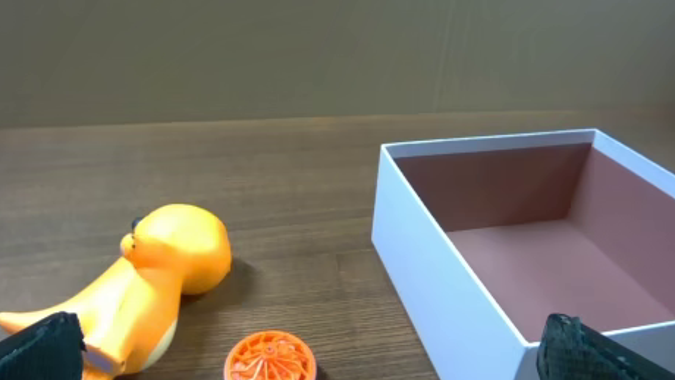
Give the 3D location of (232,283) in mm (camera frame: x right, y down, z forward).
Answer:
(-79, 70, 358)

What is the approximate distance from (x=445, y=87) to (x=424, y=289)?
41.2 centimetres

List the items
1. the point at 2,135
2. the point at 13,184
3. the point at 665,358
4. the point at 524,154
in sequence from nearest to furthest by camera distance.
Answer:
the point at 665,358 < the point at 524,154 < the point at 13,184 < the point at 2,135

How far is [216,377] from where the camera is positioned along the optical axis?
0.29 metres

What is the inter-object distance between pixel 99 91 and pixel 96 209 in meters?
0.21

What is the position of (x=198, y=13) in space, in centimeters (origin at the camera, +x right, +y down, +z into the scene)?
(-16.3, -20.6, 54.1)

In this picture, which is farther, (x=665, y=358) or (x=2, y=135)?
(x=2, y=135)

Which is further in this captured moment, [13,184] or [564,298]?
[13,184]

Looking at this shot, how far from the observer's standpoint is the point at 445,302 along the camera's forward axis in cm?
27.5

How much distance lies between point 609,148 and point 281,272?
28.0 centimetres

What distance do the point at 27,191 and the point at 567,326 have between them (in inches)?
19.64

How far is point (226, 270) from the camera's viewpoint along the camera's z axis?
338 millimetres

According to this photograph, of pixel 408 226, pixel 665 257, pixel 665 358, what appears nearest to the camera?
pixel 665 358

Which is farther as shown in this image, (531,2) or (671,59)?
(671,59)

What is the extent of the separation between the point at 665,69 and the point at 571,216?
422 mm

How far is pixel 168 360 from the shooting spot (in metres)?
0.30

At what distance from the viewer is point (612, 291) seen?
1.225ft

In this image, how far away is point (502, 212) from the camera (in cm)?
42.6

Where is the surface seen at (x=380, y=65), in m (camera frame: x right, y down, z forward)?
(0.056, -0.163, 0.618)

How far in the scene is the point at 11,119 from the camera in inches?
22.24

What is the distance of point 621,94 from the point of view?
0.71 m

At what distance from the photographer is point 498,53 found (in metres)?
0.64

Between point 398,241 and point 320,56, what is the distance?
1.093 ft
